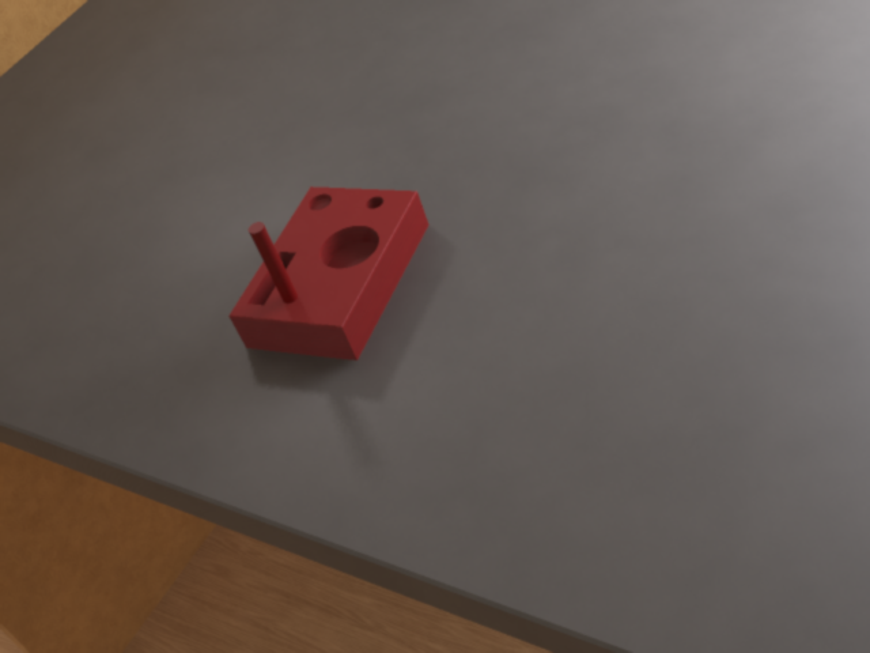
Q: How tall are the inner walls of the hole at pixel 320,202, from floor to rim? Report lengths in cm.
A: ~0.4 centimeters
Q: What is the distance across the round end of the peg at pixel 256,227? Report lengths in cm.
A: ~1.0 centimeters
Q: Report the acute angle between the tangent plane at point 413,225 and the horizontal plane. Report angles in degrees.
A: ~90 degrees
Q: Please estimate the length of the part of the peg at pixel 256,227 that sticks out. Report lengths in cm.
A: ~5.9 centimeters
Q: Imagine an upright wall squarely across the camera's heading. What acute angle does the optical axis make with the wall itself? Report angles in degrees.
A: ~47 degrees
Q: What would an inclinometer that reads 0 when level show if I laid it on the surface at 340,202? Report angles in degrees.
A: ~0 degrees
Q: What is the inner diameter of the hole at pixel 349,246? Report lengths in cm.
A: ~4.0 centimeters
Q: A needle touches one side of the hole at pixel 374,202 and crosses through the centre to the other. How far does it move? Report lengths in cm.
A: ~1.2 centimeters
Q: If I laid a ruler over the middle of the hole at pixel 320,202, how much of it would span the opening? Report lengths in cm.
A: ~1.7 centimeters
